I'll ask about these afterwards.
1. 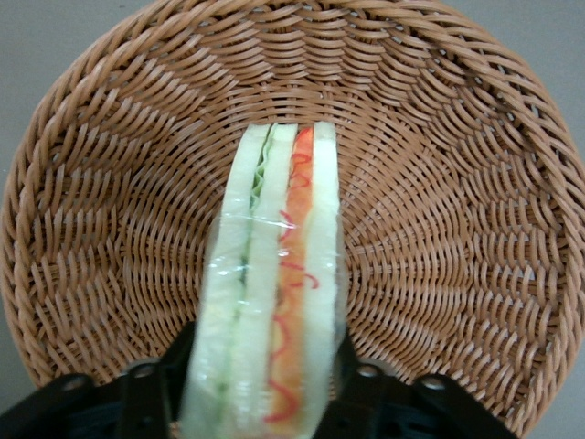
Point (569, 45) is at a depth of 8 in.
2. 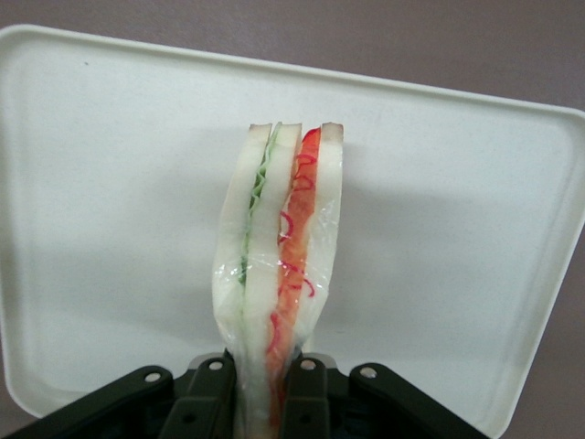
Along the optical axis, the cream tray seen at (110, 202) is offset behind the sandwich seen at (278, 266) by 4 in.
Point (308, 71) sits 8 in from the camera.
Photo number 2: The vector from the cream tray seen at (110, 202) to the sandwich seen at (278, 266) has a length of 6 in.
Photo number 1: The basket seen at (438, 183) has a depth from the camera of 8 in.
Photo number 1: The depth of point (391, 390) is 4 in.
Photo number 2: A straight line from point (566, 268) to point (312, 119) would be 8 in long.
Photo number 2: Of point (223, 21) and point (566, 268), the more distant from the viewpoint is point (566, 268).
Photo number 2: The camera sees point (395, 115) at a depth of 9 in.
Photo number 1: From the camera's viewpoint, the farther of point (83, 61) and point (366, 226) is point (366, 226).
